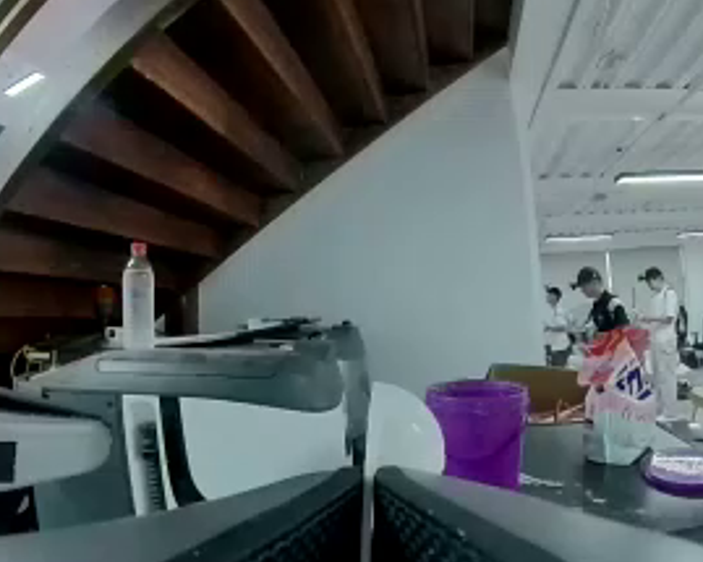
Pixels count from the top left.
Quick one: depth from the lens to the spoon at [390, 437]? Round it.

The camera is 5 in from the spoon at [390, 437].

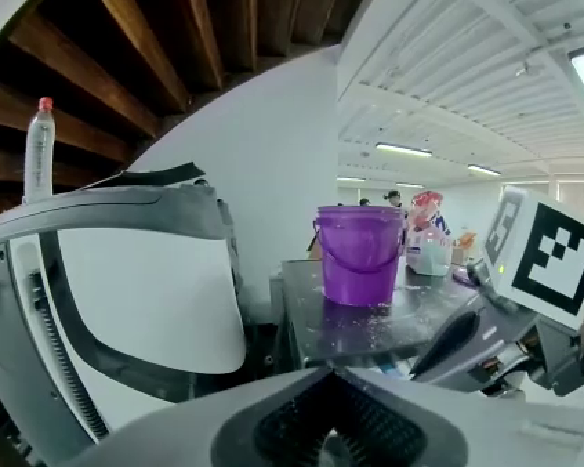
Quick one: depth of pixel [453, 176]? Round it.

The camera is 164 in from pixel [453, 176].

